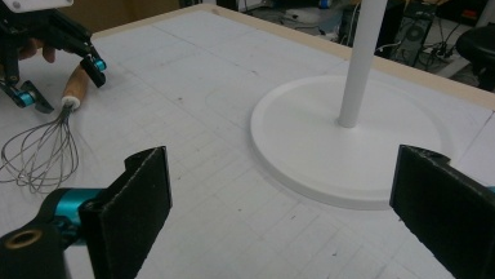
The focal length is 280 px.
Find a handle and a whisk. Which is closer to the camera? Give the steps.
Handle: at (77, 82), depth ≈ 37.8 cm
Whisk: at (41, 165), depth ≈ 28.4 cm
Comparison: 28.4 < 37.8
Closer to the camera: whisk
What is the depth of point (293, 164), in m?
0.256
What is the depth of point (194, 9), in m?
0.687
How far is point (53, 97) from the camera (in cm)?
38.3
